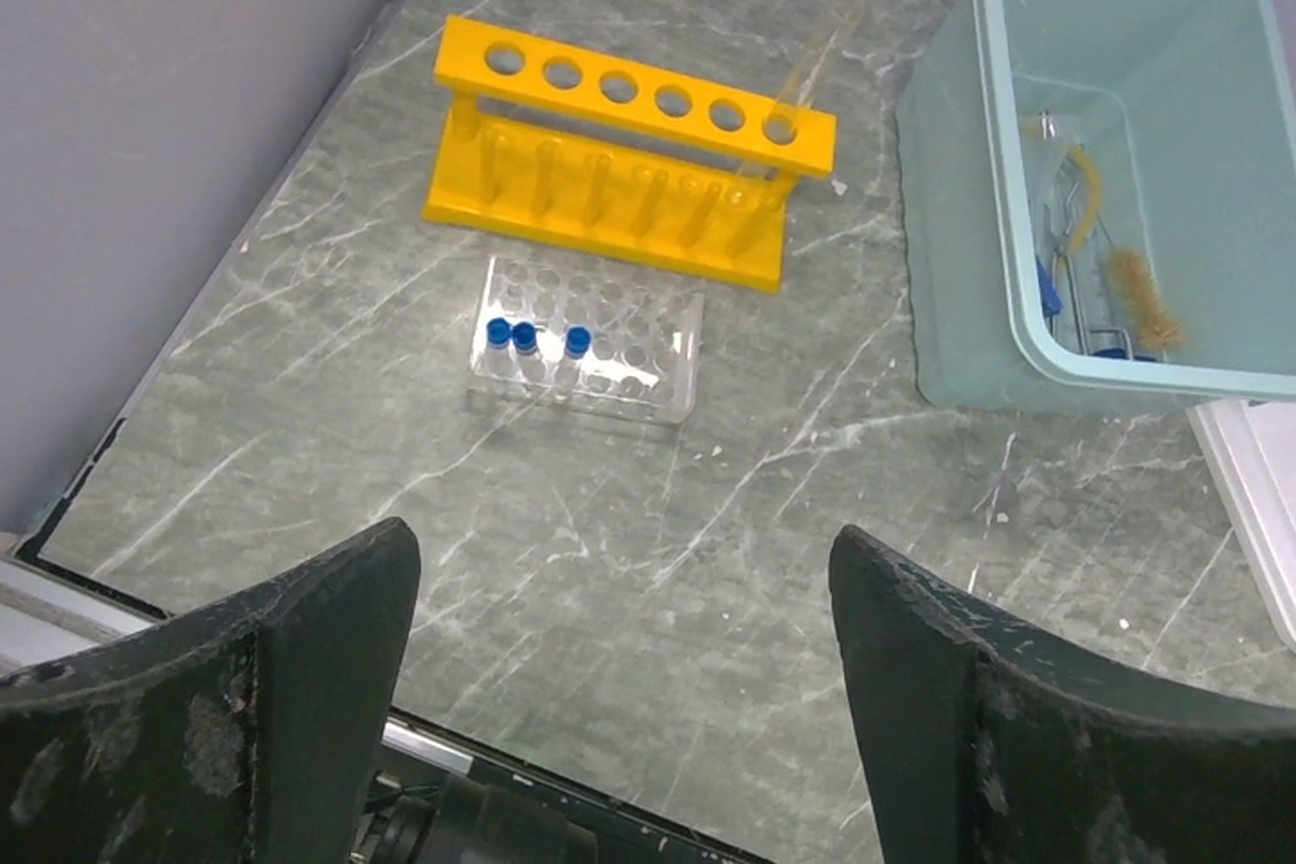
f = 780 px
Q1. Which one is farther, camera-wise: the yellow tube rack at pixel [542, 184] or the teal bin at pixel [1158, 72]? Reply in plain English.
A1. The farther one is the teal bin.

Q2. is the yellow tube rack at pixel [542, 184] thinner than 0.26 meters across
A2. Yes

Q3. Which is nearer to us in this shot, the blue cap at pixel [580, 337] or the brush at pixel [1158, 328]? Reply in plain English.
A3. The blue cap is in front.

Q4. I need the length of the yellow tube rack at pixel [542, 184]. Reply in plain English.
A4. Probably 0.221 meters.

